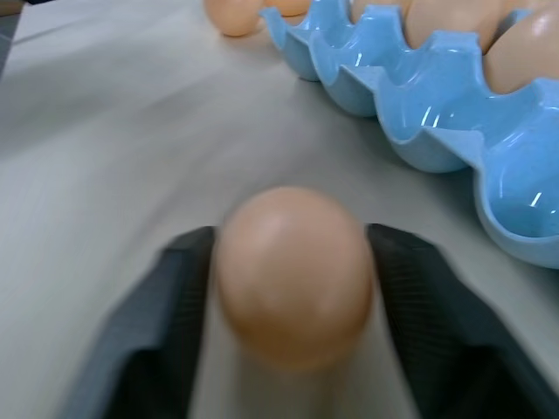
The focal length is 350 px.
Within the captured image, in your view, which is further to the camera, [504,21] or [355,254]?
[504,21]

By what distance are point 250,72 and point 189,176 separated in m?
0.10

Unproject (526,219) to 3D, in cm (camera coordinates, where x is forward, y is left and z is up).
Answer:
(11.6, -8.6, -0.4)

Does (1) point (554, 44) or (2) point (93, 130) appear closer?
(1) point (554, 44)

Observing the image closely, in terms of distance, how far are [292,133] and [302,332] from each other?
0.391 ft

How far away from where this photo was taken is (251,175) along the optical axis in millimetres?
156

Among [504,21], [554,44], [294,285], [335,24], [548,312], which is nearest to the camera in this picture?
[294,285]

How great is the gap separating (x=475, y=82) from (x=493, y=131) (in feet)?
0.10

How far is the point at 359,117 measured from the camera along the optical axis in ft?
0.60

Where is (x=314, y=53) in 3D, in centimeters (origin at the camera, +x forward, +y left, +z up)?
(16.8, -1.9, 7.6)

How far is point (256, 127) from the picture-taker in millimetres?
182

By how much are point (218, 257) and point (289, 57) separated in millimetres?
149

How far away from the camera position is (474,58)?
0.14 metres

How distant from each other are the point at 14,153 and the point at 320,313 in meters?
0.18

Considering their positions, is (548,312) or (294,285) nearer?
(294,285)

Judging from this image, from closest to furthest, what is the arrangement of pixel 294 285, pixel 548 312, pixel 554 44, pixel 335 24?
pixel 294 285 < pixel 548 312 < pixel 554 44 < pixel 335 24

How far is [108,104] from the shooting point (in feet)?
0.66

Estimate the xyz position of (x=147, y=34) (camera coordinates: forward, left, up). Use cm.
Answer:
(26.8, 10.0, 13.7)

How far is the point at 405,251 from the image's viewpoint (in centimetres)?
7.8

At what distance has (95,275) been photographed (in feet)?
0.40

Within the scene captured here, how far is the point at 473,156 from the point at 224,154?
10.5cm

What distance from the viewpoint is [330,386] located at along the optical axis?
88mm

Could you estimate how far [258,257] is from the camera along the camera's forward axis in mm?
83
